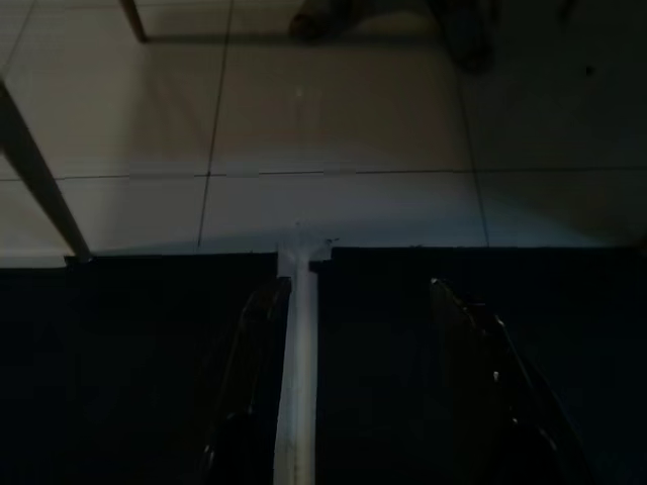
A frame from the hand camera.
<question>Camera distance of the spot at pixel <485, 225>?</question>
<answer>69.1 cm</answer>
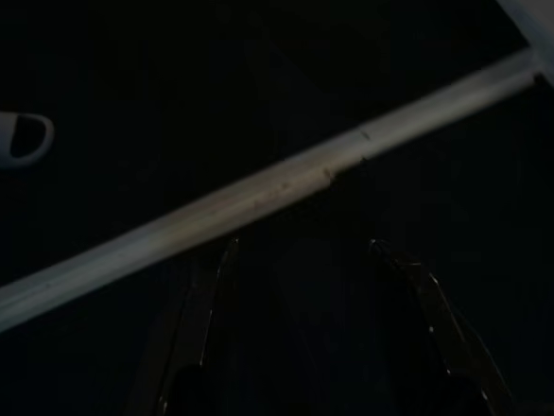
<question>Camera distance of the spot at pixel <61, 128>?</question>
<answer>67.8 cm</answer>
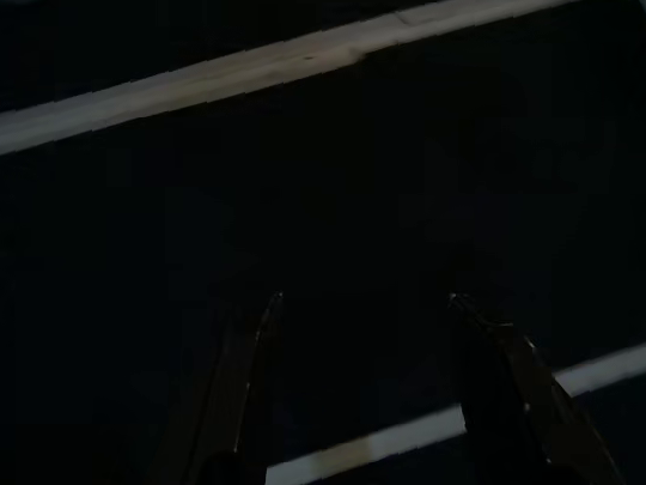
<question>Camera distance of the spot at pixel <310, 470>?</question>
<answer>53.9 cm</answer>
